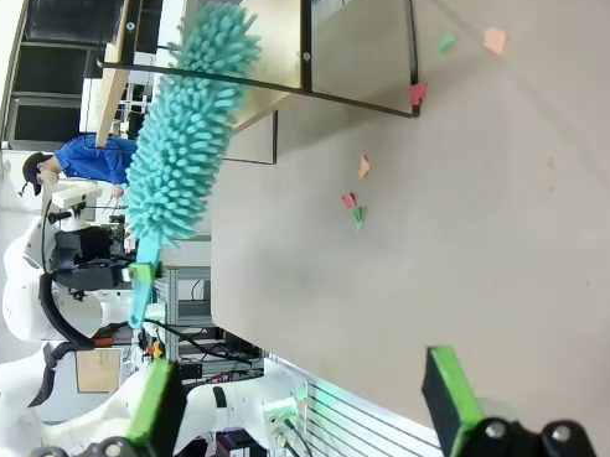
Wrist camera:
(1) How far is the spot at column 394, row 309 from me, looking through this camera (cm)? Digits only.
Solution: 53.9
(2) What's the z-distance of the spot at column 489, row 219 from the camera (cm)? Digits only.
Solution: 41.6
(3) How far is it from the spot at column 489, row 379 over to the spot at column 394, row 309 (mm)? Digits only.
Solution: 164
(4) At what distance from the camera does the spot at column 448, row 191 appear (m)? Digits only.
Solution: 0.467
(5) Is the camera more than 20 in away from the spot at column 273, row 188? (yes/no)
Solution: yes
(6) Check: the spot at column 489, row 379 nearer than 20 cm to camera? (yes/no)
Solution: no
